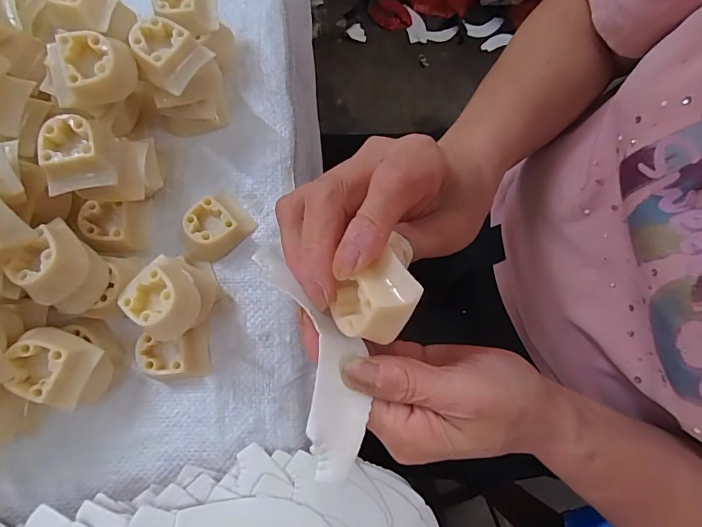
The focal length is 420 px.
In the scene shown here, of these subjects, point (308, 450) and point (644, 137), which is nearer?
point (644, 137)

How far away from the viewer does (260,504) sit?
0.242 m

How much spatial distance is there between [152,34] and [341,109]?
0.877 metres

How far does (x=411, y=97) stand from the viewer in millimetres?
1108

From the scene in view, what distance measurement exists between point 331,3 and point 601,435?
124.1 centimetres

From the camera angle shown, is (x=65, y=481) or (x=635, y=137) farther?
(x=65, y=481)

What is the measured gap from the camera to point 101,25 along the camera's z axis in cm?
26.8

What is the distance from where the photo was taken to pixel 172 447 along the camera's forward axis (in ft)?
0.863

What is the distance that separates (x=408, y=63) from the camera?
1.132 meters

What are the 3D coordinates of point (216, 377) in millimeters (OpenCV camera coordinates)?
(-87, 73, 272)

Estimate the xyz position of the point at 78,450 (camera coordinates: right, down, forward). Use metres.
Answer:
(-0.170, 0.117, 0.265)

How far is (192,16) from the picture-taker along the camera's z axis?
0.279 meters

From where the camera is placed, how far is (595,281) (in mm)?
260

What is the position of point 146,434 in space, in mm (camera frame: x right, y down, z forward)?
(-127, 106, 264)

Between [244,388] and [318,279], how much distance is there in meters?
0.132

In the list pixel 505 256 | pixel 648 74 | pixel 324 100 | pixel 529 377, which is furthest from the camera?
pixel 324 100

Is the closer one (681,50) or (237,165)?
(681,50)

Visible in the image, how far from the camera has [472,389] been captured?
17.8 cm

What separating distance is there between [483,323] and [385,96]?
35.25 inches

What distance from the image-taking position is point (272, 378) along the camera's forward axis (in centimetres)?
27.3

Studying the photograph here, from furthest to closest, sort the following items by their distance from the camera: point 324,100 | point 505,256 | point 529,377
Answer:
point 324,100, point 505,256, point 529,377

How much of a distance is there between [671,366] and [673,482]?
5.9 cm

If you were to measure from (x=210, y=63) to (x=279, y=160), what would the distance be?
0.075 m
